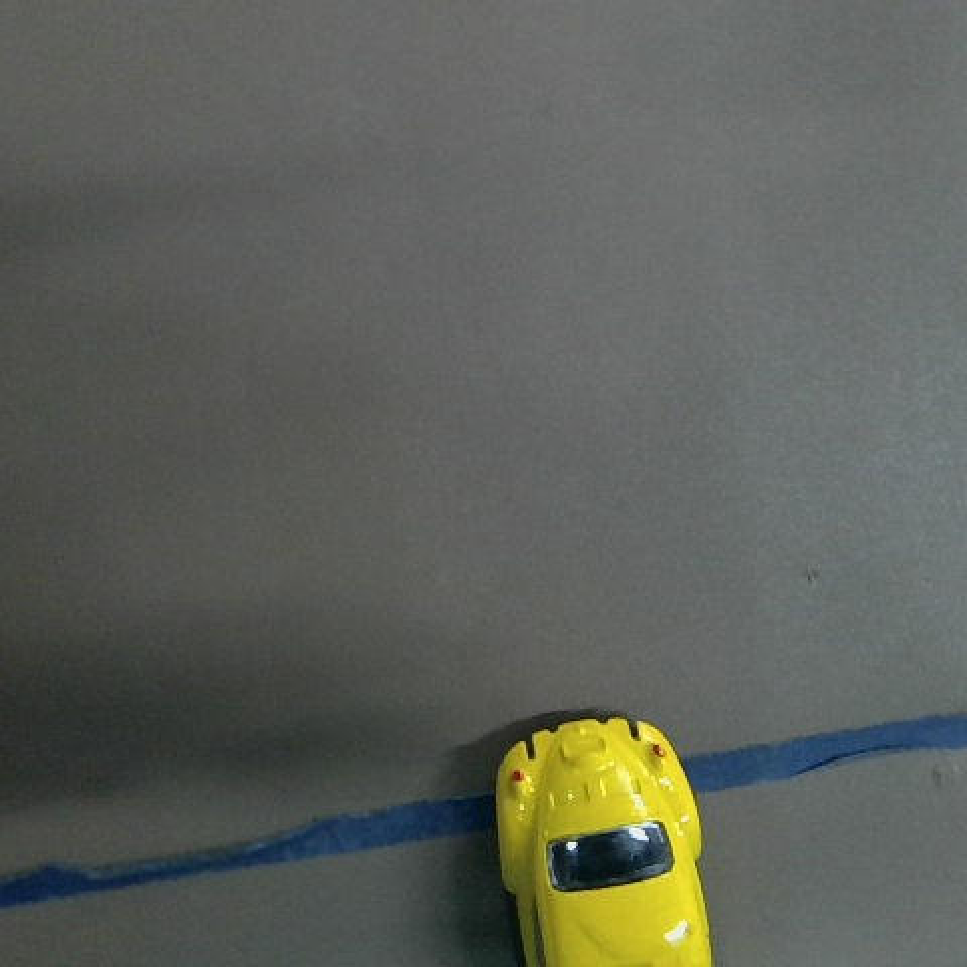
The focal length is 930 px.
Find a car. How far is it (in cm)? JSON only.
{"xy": [595, 804], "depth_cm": 19.8}
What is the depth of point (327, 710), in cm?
22.0
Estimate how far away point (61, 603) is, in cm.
21.4
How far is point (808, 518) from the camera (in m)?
0.224
